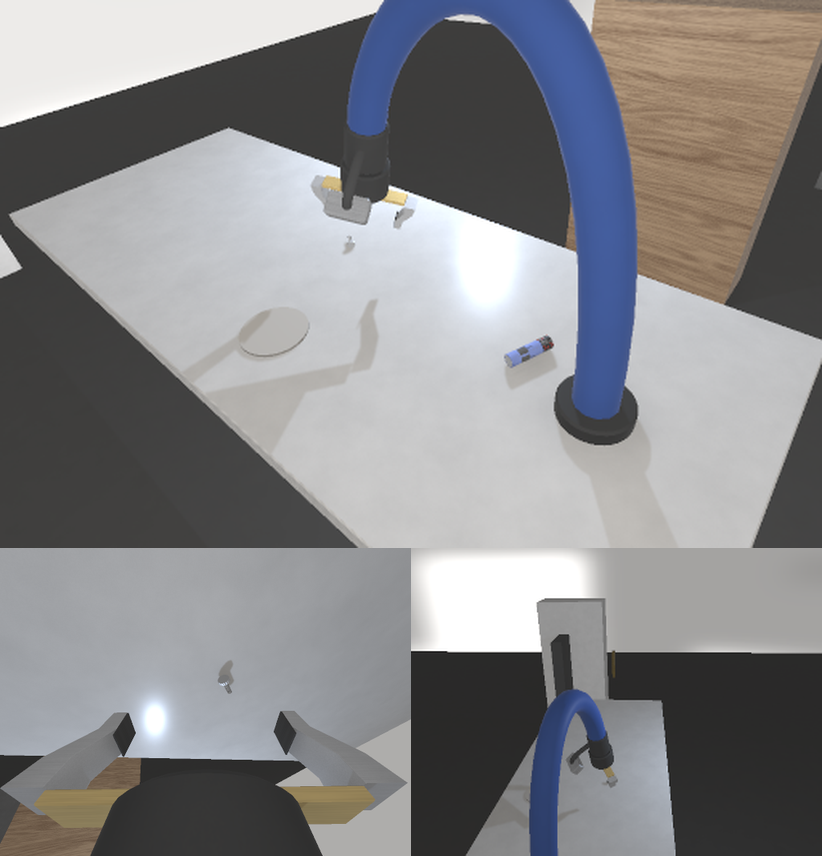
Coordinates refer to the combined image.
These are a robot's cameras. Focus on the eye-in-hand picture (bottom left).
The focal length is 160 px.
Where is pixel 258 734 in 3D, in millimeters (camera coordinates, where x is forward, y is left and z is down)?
(327, -109, 68)

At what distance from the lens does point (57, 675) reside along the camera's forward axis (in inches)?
5.74

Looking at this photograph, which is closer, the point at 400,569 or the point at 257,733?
the point at 400,569

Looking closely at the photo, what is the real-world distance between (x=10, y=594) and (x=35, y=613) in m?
0.013

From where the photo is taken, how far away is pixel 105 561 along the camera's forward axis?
0.333 ft

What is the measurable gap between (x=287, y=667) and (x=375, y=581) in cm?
10.7

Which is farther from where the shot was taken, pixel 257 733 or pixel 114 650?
pixel 257 733

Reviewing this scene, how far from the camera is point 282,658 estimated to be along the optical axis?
0.639 feet

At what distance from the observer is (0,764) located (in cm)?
135.2

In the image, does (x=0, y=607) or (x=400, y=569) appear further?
(x=400, y=569)

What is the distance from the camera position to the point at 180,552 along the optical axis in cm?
10.7

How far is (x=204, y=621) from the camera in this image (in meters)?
0.142

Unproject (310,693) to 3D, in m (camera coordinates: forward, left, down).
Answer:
(0.265, -0.177, -0.014)

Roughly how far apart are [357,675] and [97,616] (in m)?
0.364

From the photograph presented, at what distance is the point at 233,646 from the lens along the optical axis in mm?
168

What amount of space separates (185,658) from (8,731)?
0.706ft

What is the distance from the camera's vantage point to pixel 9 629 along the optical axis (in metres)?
0.114
